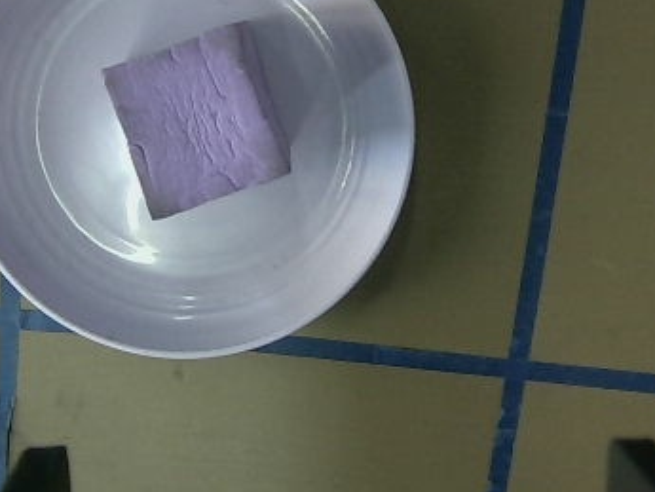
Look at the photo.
<question>which is longer irl, the plate at <230, 274> or the purple block at <192, 103></question>
<answer>the plate</answer>
<question>Taking the plate at <230, 274> as the starting point, is the purple block at <192, 103> up or down in the frame?</question>
<answer>up</answer>
<question>In which horizontal direction must the purple block at <192, 103> be translated to be centred in the frame?</question>
<answer>right</answer>
